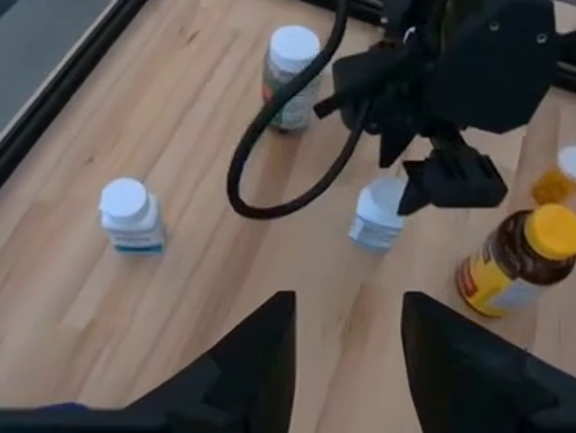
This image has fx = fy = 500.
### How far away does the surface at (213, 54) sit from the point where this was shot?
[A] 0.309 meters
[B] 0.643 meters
[B] 0.643 meters

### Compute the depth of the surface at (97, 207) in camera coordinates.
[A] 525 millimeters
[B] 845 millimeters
[A] 525 millimeters

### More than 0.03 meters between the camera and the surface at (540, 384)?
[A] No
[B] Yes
[B] Yes

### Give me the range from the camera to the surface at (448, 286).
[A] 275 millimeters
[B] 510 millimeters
[B] 510 millimeters

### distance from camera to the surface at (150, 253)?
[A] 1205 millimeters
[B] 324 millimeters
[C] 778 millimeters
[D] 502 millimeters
[D] 502 millimeters

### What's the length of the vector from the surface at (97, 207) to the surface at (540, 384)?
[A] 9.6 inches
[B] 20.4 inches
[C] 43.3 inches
[B] 20.4 inches

